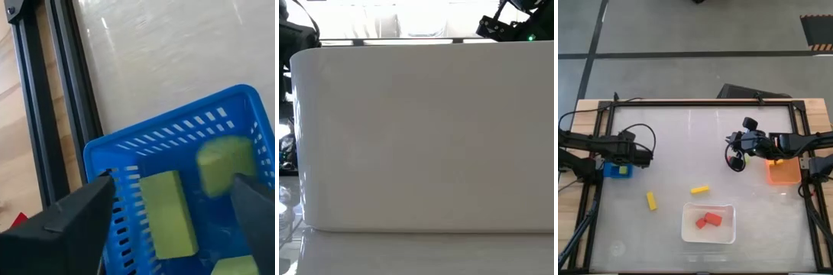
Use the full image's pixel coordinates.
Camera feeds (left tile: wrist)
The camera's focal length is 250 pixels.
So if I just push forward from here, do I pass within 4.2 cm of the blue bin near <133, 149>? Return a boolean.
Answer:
true
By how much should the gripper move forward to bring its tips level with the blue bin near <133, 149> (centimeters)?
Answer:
Still 6.7 cm.
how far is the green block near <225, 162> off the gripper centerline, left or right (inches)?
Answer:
It's 1.4 in to the right.
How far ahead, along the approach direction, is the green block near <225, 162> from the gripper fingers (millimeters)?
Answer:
43 mm along the approach axis.
